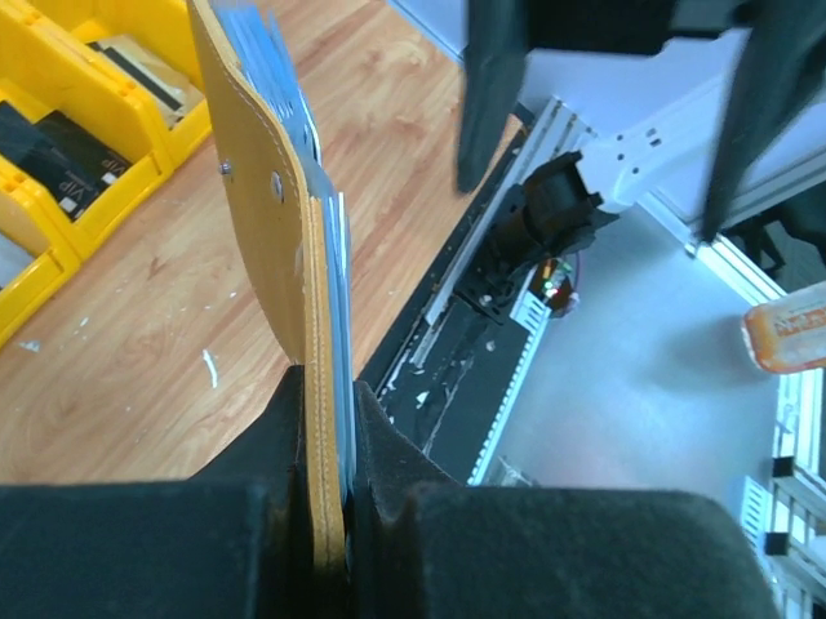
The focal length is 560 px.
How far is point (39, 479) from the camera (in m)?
0.39
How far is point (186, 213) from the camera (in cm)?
51.1
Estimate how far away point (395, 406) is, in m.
0.53
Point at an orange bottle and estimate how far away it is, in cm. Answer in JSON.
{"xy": [809, 329], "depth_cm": 71.0}
